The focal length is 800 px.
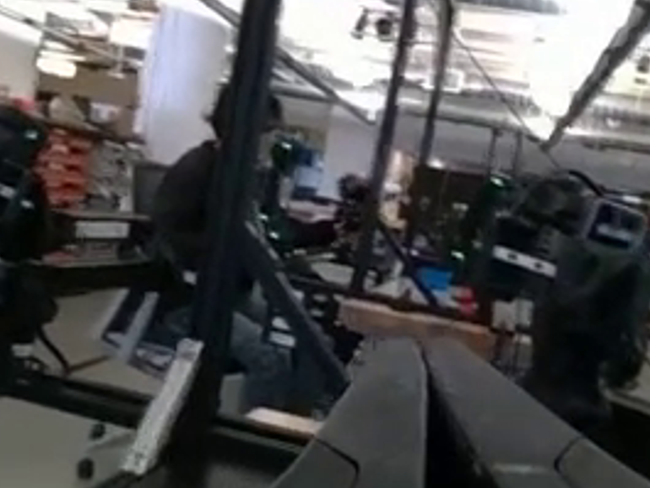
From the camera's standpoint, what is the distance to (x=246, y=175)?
801 mm

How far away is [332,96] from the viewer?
5.054 meters

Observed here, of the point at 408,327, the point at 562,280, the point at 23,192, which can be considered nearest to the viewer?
the point at 562,280

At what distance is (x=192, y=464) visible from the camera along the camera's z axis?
749mm

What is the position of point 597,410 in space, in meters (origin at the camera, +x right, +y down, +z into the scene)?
(0.244, 0.150, 0.711)

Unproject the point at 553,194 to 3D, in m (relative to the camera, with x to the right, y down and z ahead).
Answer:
(0.191, -0.041, 0.665)

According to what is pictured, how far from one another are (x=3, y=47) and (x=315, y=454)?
5801 mm

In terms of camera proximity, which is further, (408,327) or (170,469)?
(408,327)

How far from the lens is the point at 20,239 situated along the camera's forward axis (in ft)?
2.711

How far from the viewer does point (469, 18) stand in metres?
5.052

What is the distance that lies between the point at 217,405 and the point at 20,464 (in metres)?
2.170

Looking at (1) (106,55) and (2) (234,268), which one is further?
(1) (106,55)

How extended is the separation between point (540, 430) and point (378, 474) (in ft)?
0.062

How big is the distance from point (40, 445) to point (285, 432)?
2.359 meters

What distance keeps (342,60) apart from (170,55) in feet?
3.670

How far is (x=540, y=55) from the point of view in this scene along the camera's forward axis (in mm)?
5012

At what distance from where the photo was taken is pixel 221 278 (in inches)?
31.97

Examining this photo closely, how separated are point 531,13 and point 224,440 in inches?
185.16

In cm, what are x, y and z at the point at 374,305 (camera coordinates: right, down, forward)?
(13.7, 17.2, 223.7)

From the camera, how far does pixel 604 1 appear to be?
4.913 meters

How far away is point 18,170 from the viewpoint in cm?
79.9

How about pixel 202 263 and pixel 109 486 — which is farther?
pixel 202 263

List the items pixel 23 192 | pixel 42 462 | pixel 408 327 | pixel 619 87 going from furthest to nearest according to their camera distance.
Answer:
pixel 619 87
pixel 42 462
pixel 408 327
pixel 23 192
